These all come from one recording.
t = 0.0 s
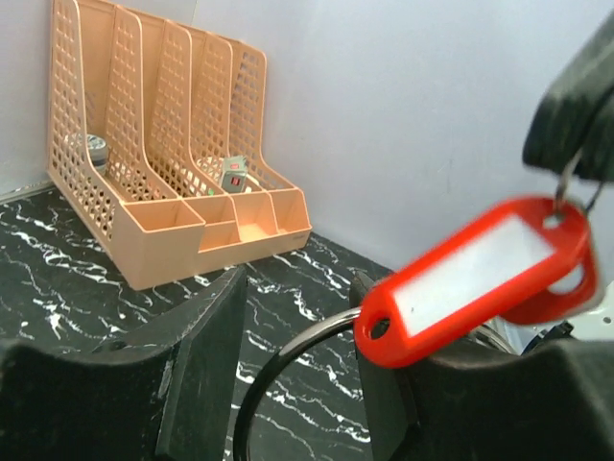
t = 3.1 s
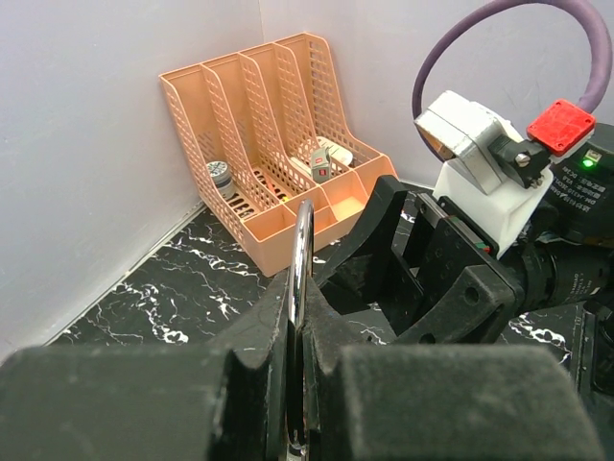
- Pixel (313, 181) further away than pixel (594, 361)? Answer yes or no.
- yes
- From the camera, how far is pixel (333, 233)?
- 70.1 centimeters
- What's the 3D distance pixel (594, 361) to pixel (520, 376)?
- 61.9 centimeters
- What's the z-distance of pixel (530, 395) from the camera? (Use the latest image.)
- 3.1 centimeters
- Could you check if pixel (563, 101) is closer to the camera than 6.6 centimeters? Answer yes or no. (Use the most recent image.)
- no
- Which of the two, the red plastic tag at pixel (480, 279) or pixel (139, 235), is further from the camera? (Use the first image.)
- pixel (139, 235)
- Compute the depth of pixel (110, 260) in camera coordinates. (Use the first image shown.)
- 49.0 centimeters
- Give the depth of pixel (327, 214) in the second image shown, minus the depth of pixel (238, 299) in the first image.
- 55.9 centimeters
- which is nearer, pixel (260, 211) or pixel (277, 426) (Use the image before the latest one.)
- pixel (277, 426)
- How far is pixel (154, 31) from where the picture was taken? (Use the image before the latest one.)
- 59.9 centimeters
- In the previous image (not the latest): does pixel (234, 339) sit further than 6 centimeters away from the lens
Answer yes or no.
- yes
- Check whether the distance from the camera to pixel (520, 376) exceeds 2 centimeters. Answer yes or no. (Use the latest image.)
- yes
